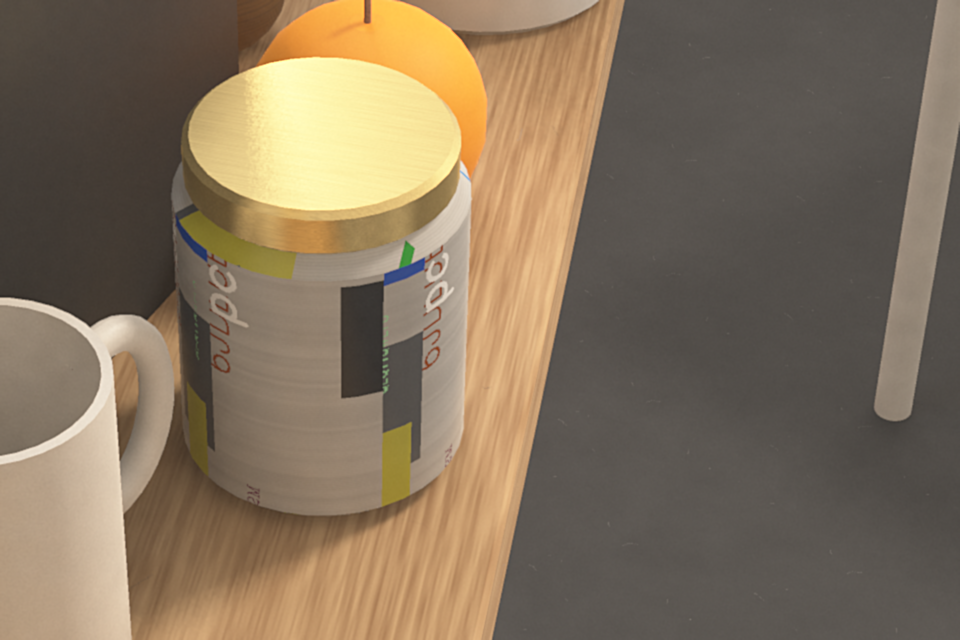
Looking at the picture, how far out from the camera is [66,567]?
716mm

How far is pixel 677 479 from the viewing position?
203.5 cm

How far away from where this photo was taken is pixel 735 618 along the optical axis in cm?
192.5

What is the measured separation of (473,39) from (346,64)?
222mm

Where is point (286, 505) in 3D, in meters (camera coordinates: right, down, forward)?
(-0.056, 0.054, 0.806)

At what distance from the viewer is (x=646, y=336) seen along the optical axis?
2.164 m

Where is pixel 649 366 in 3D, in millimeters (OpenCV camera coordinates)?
(130, 36, 2135)

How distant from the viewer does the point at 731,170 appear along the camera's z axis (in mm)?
2340

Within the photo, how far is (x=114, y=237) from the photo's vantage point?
84.5 centimetres

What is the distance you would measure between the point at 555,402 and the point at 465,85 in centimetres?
121.6

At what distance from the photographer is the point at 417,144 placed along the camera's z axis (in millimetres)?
769

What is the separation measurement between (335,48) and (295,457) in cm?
15.3

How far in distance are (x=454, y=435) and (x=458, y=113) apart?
119 millimetres

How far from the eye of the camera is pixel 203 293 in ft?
2.539

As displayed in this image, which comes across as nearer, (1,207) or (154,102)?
(1,207)

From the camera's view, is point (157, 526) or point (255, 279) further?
point (157, 526)

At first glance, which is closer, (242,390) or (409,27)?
(242,390)

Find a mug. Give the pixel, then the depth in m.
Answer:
(72, 469), 0.699 m
